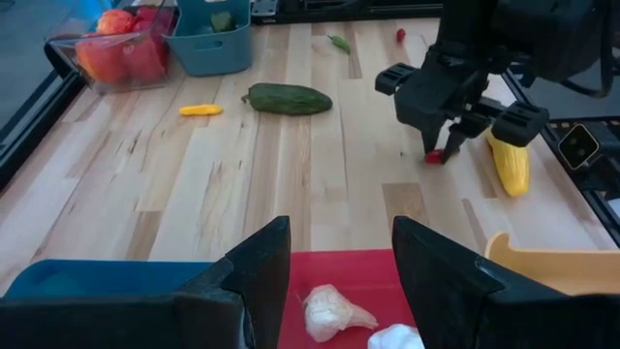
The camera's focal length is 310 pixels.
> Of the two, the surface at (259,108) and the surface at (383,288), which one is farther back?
the surface at (259,108)
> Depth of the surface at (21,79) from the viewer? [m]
2.111 m
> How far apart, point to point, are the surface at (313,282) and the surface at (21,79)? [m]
2.796 m
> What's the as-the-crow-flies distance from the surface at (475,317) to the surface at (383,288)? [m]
0.255 m
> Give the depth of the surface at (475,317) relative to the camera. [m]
0.061 m
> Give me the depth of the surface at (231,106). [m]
0.496 m
